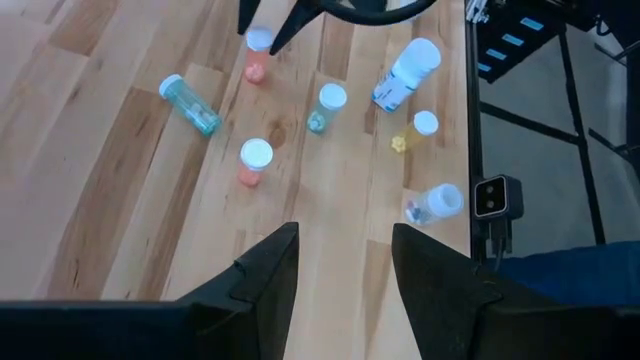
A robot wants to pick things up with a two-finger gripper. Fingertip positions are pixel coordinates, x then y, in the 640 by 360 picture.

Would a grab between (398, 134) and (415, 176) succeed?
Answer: No

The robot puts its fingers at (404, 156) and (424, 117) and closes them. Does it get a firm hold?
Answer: Yes

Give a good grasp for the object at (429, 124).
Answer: [[398, 117], [425, 150]]

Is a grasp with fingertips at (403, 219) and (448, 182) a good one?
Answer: Yes

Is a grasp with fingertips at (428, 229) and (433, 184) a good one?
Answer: Yes

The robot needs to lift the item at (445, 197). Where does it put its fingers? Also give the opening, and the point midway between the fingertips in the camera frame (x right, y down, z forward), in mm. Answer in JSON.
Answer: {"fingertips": [[421, 182], [442, 229]], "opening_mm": 54, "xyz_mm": [118, 25, 348]}

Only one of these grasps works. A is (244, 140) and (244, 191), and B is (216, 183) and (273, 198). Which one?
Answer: A

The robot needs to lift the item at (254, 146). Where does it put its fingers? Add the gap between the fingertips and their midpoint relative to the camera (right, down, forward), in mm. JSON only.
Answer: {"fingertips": [[228, 157], [277, 173]], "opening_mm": 47, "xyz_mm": [-64, -16, 301]}

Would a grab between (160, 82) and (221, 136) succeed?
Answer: Yes

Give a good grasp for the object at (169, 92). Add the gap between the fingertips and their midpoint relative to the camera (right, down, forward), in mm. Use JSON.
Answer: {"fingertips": [[165, 125], [212, 90]], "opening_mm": 62, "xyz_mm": [-134, -77, 329]}

